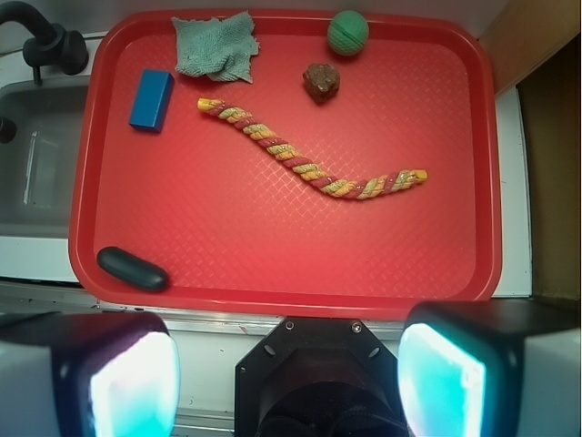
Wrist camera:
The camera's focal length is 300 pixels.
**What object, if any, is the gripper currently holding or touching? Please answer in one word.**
Nothing

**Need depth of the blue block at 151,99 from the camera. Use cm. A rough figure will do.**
33 centimetres

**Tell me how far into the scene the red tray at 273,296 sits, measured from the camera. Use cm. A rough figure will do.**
31 centimetres

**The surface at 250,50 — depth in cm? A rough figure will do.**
33 centimetres

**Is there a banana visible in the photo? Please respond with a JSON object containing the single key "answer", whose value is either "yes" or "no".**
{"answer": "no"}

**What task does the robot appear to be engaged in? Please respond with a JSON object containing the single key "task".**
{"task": "preparing to pick up or rearrange objects on a tray"}

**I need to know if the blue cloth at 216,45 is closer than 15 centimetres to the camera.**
no

